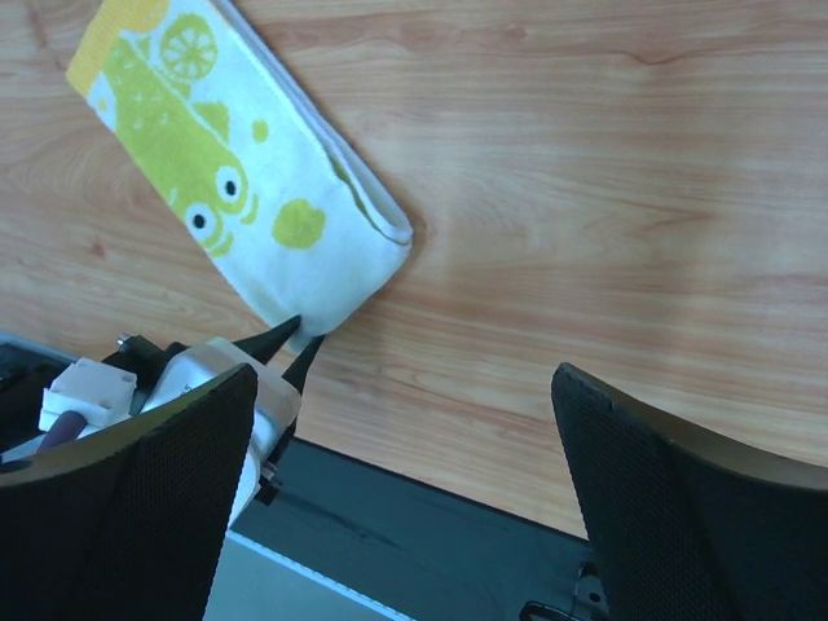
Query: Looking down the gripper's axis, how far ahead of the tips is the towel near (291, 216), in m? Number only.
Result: 0.151
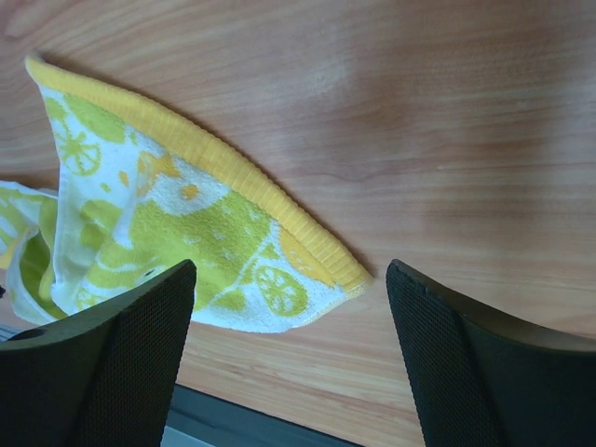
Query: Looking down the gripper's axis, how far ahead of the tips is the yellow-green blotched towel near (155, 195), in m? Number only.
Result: 0.052
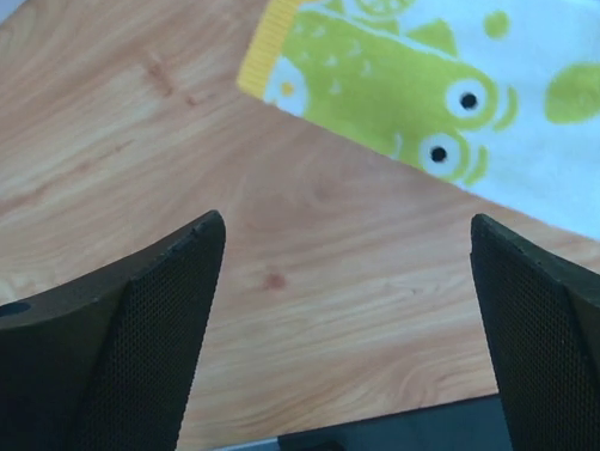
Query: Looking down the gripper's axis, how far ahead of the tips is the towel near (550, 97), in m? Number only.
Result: 0.112
